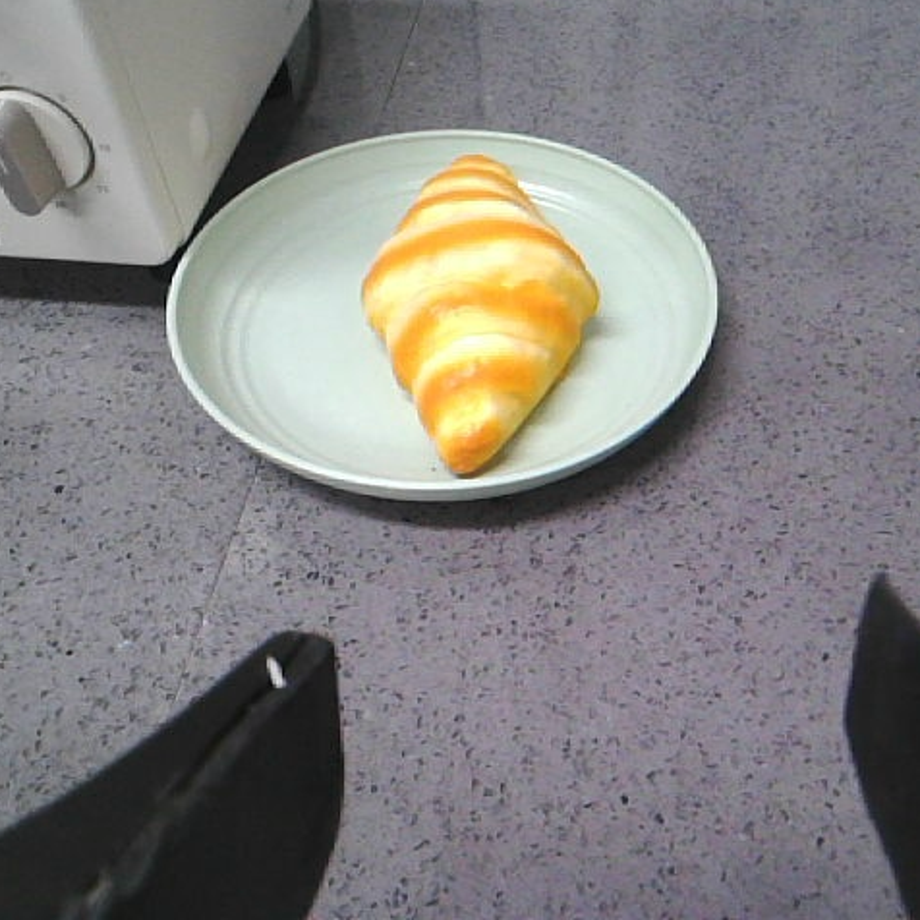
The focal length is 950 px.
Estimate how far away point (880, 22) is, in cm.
55.1
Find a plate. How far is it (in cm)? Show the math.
Position in the image: (273, 345)
Opposite edges: (167, 316), (716, 316)
Apparent size = 716 − 167 = 549 px
Physical size ≈ 19.1 cm
Depth = focal length × physical size / apparent size = 950 × 19.1 / 549 = 33.1 cm
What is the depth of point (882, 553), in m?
0.305
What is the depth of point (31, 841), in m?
0.072
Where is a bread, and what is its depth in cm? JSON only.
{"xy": [480, 300], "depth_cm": 31.6}
